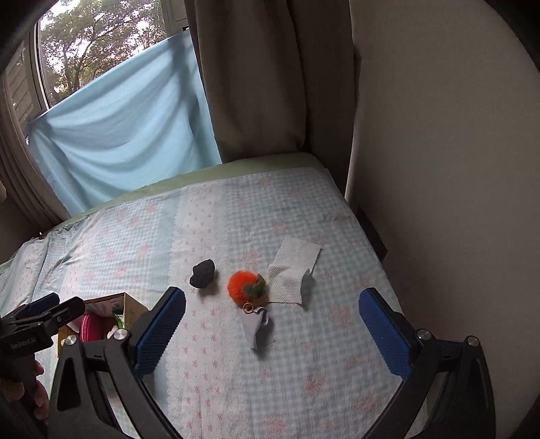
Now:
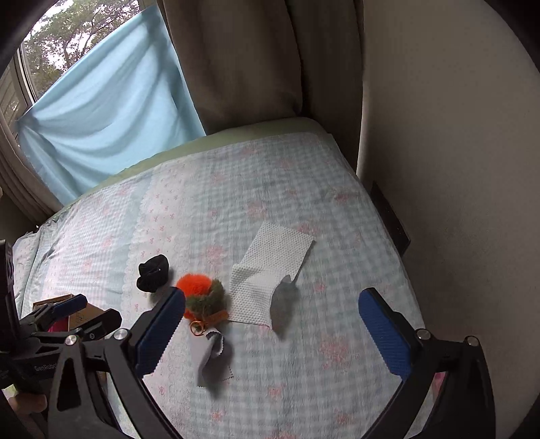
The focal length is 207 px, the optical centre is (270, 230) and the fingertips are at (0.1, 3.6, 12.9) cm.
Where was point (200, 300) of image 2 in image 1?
[253, 286]
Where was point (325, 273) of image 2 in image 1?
[330, 268]
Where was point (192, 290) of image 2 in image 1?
[246, 281]
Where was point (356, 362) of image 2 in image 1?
[356, 322]
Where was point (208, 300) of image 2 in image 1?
[256, 288]
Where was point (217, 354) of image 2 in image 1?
[264, 324]
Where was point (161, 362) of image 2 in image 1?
[213, 342]
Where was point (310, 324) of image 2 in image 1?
[324, 300]
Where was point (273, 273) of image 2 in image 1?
[296, 269]
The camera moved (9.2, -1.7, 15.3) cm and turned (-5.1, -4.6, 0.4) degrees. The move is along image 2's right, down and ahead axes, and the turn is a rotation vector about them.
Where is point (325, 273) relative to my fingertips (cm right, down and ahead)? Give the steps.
Match in image 1: (330, 268)
Lens distortion: too large to triangulate
Depth by eye ≈ 29.4 cm
Right of the camera ≈ 8.1 cm
Down from the camera ≈ 6.3 cm
From the fingertips = (right, down, depth) - fingertips = (8.1, 6.3, 29.4) - (0.1, 3.6, 12.9) = (8.0, 2.7, 16.5) cm
Between the fingers? no
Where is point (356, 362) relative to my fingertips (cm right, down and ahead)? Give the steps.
Match in image 1: (356, 322)
Lens distortion: too large to triangulate
Depth by eye ≈ 21.0 cm
Right of the camera ≈ 11.1 cm
Down from the camera ≈ 17.0 cm
From the fingertips = (right, down, depth) - fingertips = (11.1, 17.0, 21.0) - (0.1, 3.6, 12.9) = (11.0, 13.4, 8.1) cm
Between the fingers? no
